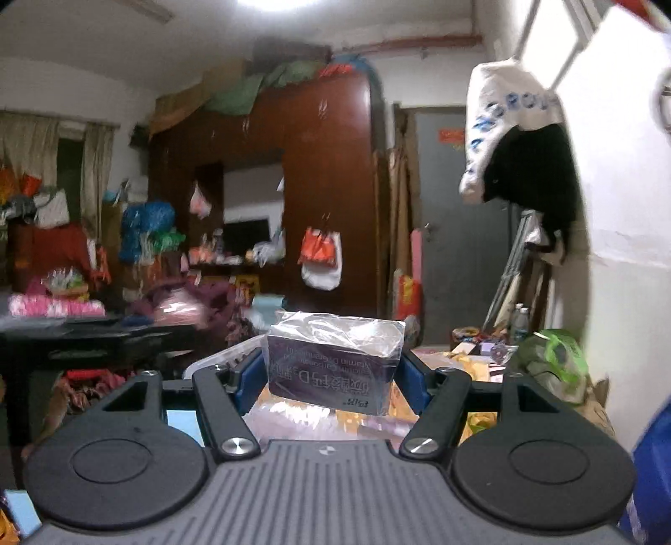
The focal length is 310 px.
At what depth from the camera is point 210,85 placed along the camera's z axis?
2653 millimetres

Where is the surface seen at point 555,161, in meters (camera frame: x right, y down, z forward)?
(0.840, -0.450, 0.899)

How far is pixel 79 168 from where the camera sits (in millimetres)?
2594

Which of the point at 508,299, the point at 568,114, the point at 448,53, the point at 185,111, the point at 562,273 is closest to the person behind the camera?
the point at 568,114

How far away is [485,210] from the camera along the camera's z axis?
2.33m

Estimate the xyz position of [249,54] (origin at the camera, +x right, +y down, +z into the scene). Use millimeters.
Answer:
(-901, -2429, 2629)

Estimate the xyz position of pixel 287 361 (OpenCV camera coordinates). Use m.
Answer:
(-0.019, 0.033, 0.125)

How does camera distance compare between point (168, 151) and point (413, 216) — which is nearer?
point (413, 216)

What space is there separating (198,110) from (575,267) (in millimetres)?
3448

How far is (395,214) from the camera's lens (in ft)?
8.50

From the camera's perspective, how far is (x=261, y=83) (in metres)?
2.45

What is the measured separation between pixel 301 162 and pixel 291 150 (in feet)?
0.48

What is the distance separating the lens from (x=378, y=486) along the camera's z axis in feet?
0.15

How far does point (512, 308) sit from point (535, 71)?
1243mm

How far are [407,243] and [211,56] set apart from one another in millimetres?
3036

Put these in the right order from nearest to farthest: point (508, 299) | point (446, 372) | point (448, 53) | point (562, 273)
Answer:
1. point (446, 372)
2. point (562, 273)
3. point (508, 299)
4. point (448, 53)

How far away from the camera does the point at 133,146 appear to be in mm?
3207

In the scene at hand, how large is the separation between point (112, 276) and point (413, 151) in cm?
342.9

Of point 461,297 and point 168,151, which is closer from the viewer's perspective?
point 461,297

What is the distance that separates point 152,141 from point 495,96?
3.65 m

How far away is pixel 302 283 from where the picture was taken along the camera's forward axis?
2614 millimetres

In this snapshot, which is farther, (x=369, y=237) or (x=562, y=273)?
(x=369, y=237)

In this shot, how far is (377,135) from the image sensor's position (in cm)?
237.6
